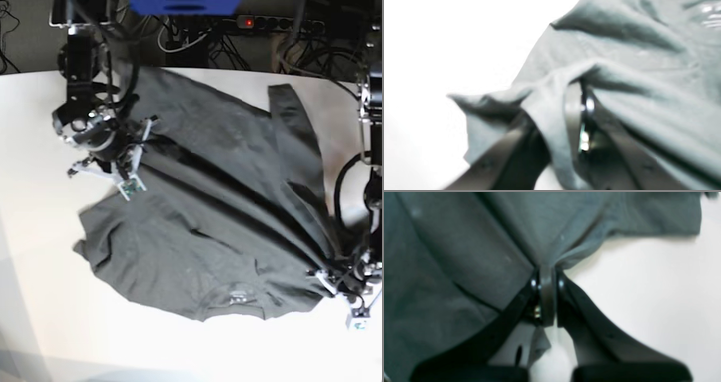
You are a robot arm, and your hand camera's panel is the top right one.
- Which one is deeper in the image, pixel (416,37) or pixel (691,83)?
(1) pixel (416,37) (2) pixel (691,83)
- 1
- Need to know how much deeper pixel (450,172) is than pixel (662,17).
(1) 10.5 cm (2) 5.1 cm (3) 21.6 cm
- 2
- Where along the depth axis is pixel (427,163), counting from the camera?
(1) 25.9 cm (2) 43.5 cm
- 1
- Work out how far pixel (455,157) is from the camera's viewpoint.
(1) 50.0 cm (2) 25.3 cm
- 2
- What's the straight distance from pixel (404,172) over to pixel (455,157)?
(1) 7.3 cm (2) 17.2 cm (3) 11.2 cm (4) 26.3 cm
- 1
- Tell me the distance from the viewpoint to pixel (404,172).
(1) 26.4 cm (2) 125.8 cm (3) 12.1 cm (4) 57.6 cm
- 1
